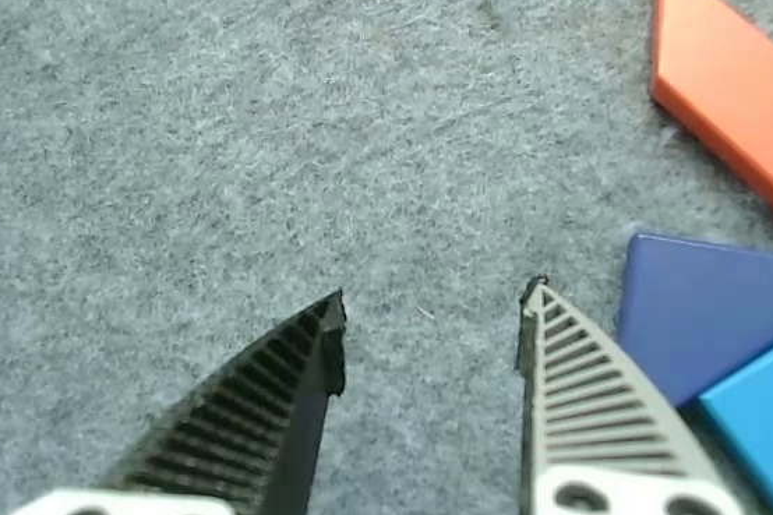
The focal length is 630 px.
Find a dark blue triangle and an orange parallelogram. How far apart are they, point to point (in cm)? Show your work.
Dark blue triangle: at (706, 307), depth ≈ 13.3 cm
Orange parallelogram: at (734, 88), depth ≈ 14.4 cm
Gap across the image ≈ 5.0 cm
Depth gap = 14.4 - 13.3 = 1.1 cm
Total distance = sqrt(gap across the image^2 + depth gap^2) = sqrt(5.0^2 + 1.1^2) = 5.1 cm
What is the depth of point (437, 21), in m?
0.175
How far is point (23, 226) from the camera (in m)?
0.185
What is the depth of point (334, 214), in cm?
16.6
